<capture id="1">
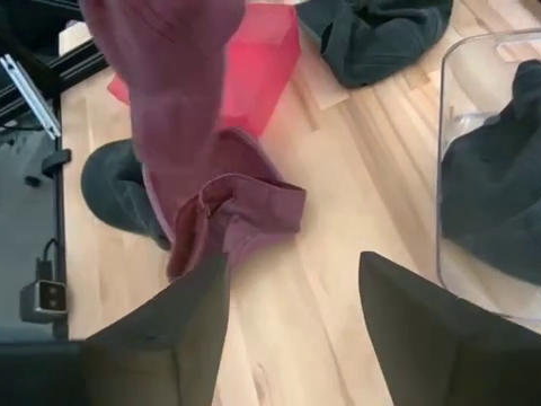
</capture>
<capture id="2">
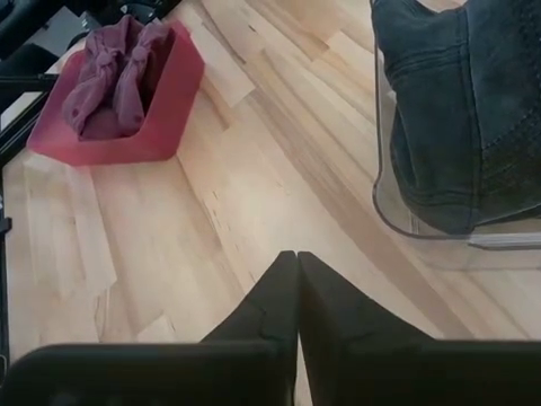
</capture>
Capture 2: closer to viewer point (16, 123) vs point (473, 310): Point (473, 310)
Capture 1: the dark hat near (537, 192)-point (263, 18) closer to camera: The dark hat near (537, 192)
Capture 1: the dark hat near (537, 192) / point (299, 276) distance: 0.238 m
